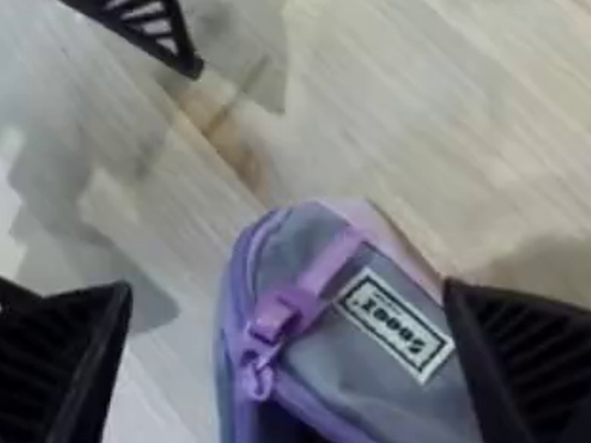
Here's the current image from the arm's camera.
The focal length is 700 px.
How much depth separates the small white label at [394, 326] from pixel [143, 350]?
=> Around 3.7 inches
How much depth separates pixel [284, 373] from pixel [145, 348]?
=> Around 4.7 inches
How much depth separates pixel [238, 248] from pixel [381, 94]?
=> Around 2.0 inches
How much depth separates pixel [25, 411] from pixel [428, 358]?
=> Around 3.3 inches
